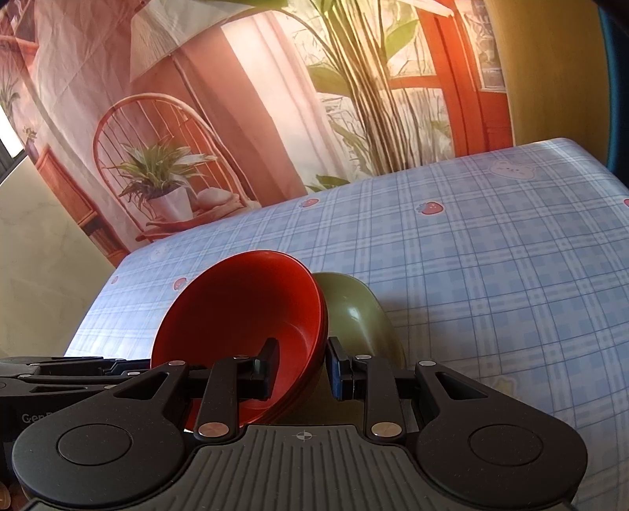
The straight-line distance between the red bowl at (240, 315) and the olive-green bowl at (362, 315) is 80 mm.
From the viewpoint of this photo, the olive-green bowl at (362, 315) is 195 mm away.
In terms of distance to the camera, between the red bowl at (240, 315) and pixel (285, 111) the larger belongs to pixel (285, 111).
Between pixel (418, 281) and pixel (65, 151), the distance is 909 mm.
